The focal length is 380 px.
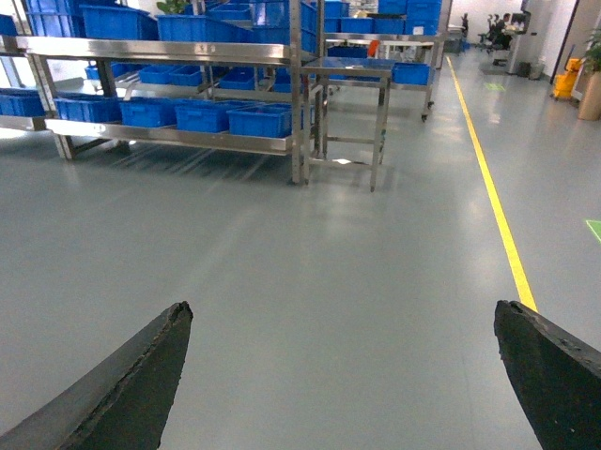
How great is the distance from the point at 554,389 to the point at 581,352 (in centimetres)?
1.1

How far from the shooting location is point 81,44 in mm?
2433

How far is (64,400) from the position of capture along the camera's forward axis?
0.07 m

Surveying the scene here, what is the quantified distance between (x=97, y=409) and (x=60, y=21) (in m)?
3.17

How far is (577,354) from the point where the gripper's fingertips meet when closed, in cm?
5.3

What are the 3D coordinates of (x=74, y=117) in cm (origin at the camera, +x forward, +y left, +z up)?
(271.0, 167.3, 83.9)

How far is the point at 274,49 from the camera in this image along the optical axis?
210.6 centimetres

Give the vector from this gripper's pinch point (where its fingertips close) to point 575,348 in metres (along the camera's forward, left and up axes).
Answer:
(-0.018, -0.050, -0.003)

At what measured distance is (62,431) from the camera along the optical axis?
6.0 centimetres

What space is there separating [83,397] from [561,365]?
0.09m

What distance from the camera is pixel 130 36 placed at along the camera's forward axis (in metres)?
2.35

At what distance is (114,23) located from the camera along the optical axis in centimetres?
233.0

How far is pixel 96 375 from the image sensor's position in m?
0.07

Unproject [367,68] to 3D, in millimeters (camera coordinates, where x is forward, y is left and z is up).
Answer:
(2212, -359, 972)

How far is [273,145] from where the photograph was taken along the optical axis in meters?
2.41

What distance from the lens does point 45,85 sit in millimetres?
2707

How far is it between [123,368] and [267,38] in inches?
111.46

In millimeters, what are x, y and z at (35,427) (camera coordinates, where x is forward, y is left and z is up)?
(61, 44, -32)

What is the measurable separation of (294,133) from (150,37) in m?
1.13
